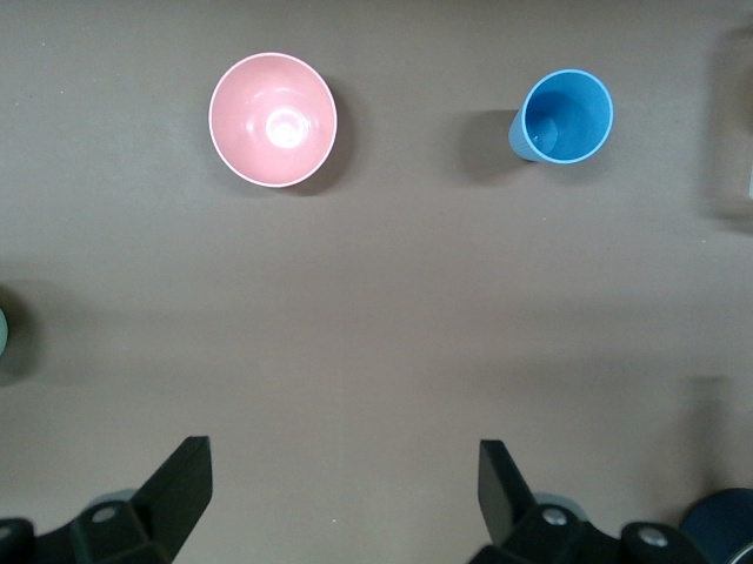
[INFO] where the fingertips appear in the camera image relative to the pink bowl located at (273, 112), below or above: Below.
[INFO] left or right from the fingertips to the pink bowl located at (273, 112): Left.
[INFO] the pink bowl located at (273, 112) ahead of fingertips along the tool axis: 15 inches.
